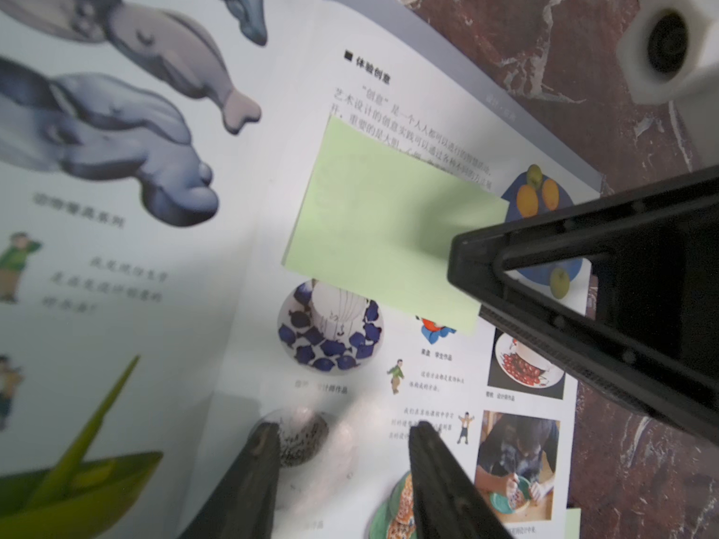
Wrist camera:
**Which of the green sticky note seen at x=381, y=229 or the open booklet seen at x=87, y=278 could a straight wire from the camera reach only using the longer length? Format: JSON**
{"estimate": "the green sticky note"}

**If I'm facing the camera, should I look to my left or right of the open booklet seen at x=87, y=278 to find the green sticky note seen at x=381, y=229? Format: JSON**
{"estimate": "left"}

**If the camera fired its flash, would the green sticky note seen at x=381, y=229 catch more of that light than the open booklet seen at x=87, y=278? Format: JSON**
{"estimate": "no"}

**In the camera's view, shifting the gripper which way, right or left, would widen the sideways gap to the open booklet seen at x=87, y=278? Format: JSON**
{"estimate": "right"}

